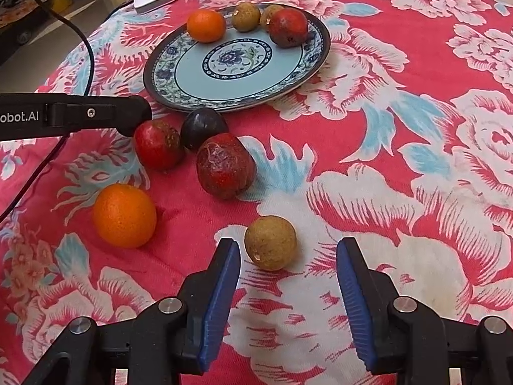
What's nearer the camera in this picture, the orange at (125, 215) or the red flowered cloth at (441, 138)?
the orange

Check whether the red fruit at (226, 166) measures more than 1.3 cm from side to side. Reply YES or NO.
YES

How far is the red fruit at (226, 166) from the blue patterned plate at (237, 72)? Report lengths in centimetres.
approx. 10.5 cm

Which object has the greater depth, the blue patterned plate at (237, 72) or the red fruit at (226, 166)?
the blue patterned plate

